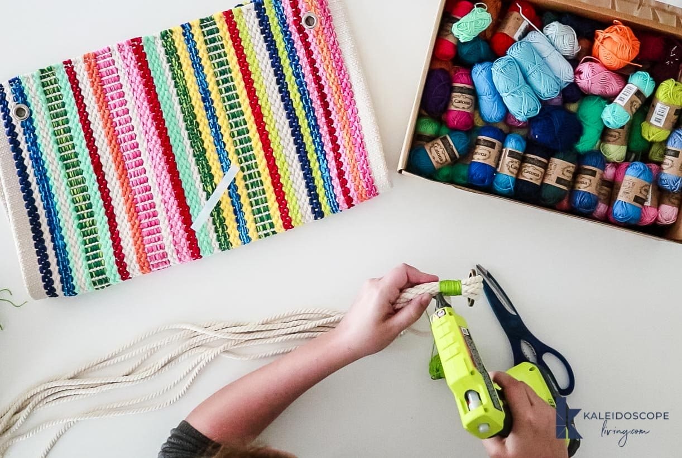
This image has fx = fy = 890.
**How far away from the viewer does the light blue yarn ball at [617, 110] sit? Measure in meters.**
~1.140 m

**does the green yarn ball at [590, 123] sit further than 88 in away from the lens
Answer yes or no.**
No

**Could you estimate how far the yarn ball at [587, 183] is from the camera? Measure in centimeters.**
~115.8 cm

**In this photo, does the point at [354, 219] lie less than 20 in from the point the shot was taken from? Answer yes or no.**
No

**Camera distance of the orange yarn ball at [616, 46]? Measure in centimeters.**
~113.6 cm

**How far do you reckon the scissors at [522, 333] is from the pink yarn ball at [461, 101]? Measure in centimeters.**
~31.8 cm

